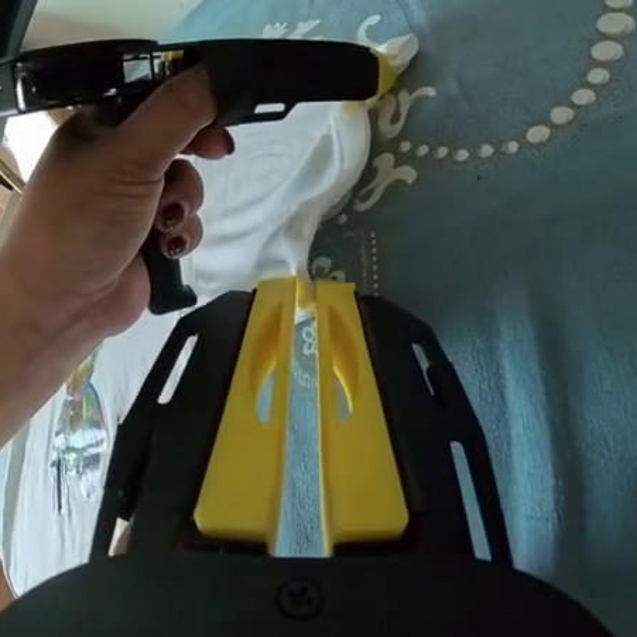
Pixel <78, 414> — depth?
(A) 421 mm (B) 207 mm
A

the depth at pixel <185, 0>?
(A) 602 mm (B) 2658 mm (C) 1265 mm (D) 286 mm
A

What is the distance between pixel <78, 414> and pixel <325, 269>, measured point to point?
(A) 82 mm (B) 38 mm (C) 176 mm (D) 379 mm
D

